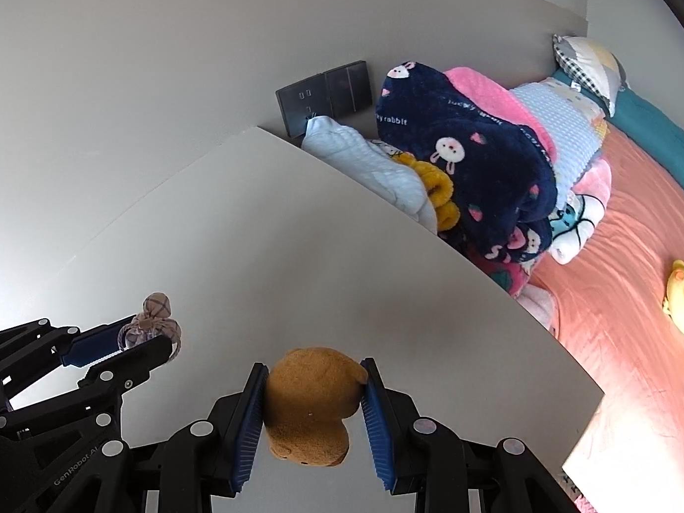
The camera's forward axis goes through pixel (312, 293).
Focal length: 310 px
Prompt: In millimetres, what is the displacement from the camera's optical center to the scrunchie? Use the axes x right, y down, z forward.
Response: (-90, 16, 156)

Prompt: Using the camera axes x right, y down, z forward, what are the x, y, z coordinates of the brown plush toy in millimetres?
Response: (0, 31, 98)

